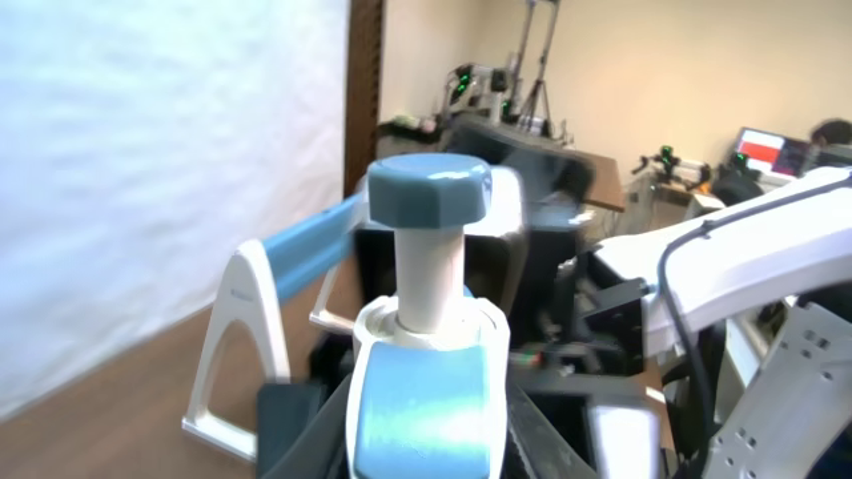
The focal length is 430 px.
**Width of the blue plunger cap please. Measure in inches.**
I'd say 0.8 inches.

**Say the depth of the blue plunger cap. Measure in inches.**
Approximately 2.6 inches.

